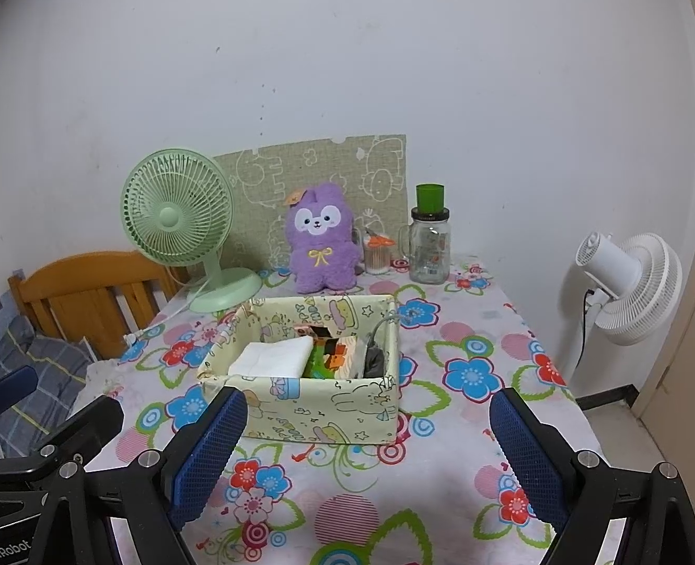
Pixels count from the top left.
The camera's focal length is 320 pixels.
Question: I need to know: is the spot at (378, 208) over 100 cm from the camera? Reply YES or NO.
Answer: NO

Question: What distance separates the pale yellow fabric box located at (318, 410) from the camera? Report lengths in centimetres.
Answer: I'd estimate 27.8 cm.

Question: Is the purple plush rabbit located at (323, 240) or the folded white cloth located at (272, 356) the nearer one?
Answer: Pretty sure it's the folded white cloth.

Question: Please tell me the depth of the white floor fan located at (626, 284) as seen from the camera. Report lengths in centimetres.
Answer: Looks like 51.7 cm.

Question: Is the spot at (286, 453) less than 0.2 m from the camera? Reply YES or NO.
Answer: NO

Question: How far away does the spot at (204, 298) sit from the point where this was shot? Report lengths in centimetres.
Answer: About 61.2 cm from the camera.

